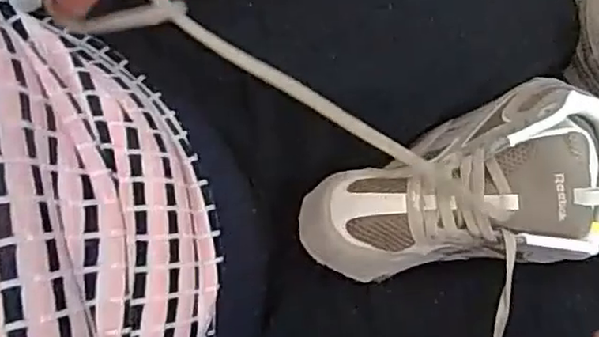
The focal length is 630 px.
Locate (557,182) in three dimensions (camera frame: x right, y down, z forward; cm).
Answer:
(16.9, 1.0, 39.2)

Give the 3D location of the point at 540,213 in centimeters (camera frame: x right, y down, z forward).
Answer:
(16.1, 3.1, 40.2)

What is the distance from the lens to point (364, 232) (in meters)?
0.431

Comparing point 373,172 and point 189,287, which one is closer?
point 189,287

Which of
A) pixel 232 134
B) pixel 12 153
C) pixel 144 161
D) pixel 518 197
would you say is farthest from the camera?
pixel 232 134

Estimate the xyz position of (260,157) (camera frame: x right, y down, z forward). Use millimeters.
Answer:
(-26, -9, 470)

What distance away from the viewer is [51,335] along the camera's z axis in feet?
0.817

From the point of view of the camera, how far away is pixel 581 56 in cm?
50.9

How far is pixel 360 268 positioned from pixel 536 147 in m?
0.147

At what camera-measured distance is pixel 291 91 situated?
1.366 feet

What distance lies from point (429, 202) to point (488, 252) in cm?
6.2

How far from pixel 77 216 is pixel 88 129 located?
0.047m

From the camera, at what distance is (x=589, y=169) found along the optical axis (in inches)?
15.51

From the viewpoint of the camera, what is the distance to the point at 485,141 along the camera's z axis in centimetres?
41.7

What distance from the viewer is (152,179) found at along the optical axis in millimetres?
343

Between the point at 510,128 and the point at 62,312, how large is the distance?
0.935ft

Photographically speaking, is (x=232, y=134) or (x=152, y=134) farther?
(x=232, y=134)

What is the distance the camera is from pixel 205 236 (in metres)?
0.366

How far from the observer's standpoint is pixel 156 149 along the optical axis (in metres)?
0.350

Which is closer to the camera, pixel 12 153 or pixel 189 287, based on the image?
pixel 12 153

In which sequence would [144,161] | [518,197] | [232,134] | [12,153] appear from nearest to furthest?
[12,153] → [144,161] → [518,197] → [232,134]

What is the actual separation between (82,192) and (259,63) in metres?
0.159

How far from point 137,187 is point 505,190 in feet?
0.750
